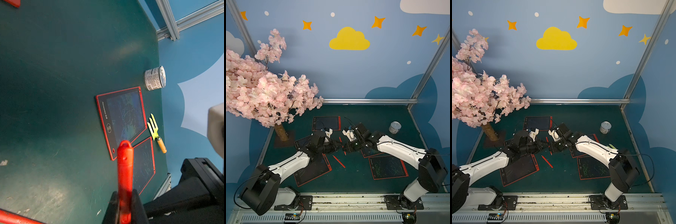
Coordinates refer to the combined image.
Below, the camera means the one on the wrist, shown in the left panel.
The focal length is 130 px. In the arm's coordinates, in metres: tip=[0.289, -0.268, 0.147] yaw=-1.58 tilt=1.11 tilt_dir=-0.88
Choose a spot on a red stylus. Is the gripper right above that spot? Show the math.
Red stylus: pixel (125, 164)
Spot straight below the gripper: (41, 171)
Gap right in the image ≈ -0.018 m (measured parallel to the ground, though from here the point appears right of the landing spot)
Gap up in the image ≈ 0.023 m
Image right, in the arm's axes = (cos(yaw), sin(yaw)) = (cos(-1.58), sin(-1.58)) = (-0.009, -1.000)
Image up, in the arm's axes = (-sin(yaw), cos(yaw)) = (1.000, -0.009)
Move = gap right * image right + gap up * image up = -0.018 * (-0.009, -1.000) + 0.023 * (1.000, -0.009) = (0.023, 0.018) m
New position = tip + move = (0.289, -0.268) + (0.023, 0.018) = (0.312, -0.250) m
Length of the move = sqrt(0.023^2 + 0.018^2) = 0.029 m
Lined up (within 0.02 m)? 0.029 >= 0.02, so no
